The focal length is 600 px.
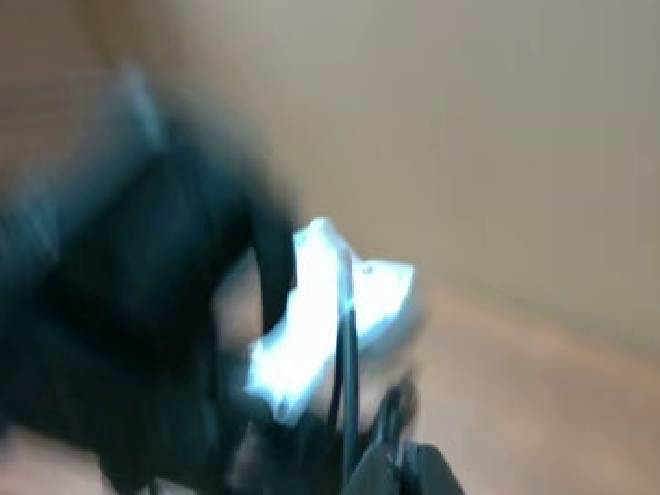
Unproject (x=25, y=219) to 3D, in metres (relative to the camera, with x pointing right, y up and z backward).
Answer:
(-0.088, 0.008, -0.188)

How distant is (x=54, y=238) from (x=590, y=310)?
0.627m

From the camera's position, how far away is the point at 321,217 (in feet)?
3.107

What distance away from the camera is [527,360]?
0.664m

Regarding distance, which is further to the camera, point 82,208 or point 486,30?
point 486,30

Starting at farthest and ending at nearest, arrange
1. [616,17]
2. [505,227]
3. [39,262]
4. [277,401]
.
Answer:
[505,227] > [616,17] > [277,401] > [39,262]

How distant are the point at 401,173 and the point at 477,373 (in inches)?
10.88

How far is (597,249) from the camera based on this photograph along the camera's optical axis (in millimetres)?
625

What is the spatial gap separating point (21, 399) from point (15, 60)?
766 mm

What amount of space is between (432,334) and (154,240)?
0.576m

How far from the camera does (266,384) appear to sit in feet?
0.801

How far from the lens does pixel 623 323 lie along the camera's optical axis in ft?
2.126

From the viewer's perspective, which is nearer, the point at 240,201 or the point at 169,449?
the point at 240,201

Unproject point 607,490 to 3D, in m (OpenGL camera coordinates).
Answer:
(0.250, -0.219, -0.511)

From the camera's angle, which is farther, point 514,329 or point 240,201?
point 514,329

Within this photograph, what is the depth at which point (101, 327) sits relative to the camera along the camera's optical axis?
200 mm

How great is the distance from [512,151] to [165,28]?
611 mm

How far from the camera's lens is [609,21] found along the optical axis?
0.506 m

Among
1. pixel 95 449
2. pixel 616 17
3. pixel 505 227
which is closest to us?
pixel 95 449

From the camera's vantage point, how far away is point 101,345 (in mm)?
200

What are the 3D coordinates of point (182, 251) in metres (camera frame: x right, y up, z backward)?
(-0.045, -0.001, -0.195)

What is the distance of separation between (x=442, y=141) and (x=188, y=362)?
0.549 meters

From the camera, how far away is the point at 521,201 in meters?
0.668
